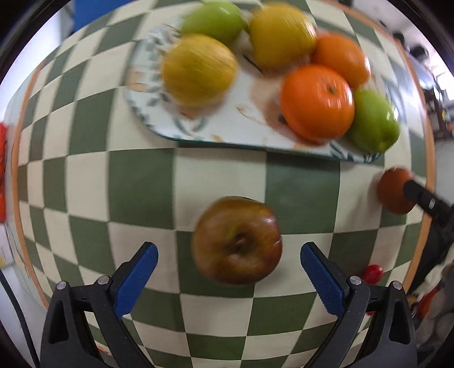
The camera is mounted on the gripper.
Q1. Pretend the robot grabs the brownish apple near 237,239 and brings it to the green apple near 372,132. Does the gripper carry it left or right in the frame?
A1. Right

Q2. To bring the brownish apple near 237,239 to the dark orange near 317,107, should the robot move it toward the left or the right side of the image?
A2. Right

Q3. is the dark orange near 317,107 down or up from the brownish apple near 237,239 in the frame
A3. Up

